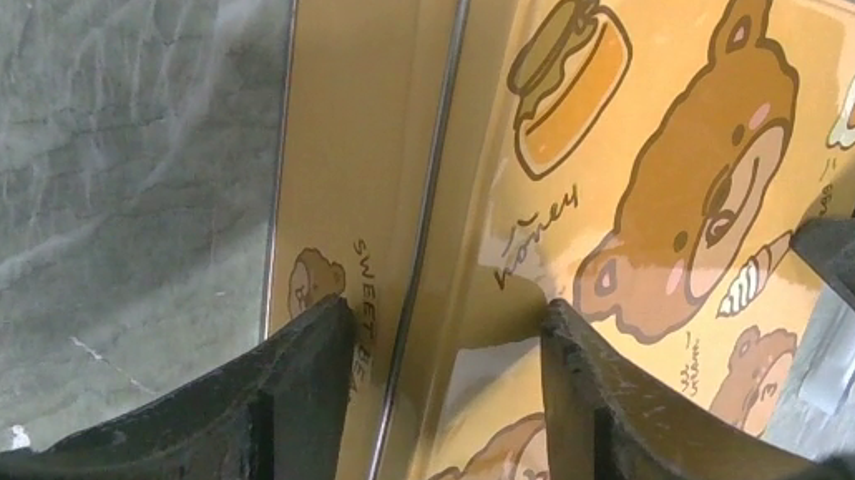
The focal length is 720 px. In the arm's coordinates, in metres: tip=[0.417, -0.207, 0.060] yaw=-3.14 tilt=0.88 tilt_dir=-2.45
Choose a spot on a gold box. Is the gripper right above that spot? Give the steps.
Gold box: pixel (590, 103)
Spot straight below the gripper: (443, 307)
Error right in the image ≈ 0.015 m
Error up in the image ≈ 0.044 m
Image right, in the arm's axes = (cos(yaw), sin(yaw)) = (cos(-3.14), sin(-3.14)) = (-1.000, -0.002)
Image up, in the arm's axes = (-sin(yaw), cos(yaw)) = (0.002, -1.000)
Move = error right × image right + error up × image up = 0.015 × (-1.000, -0.002) + 0.044 × (0.002, -1.000) = (-0.015, -0.044) m
New position = tip + move = (0.417, -0.207) + (-0.015, -0.044) = (0.402, -0.251) m
Length of the move = √((-0.015)² + (-0.044)²) = 0.046 m
Lined up (within 0.02 m)? 0.046 ≥ 0.02, so no
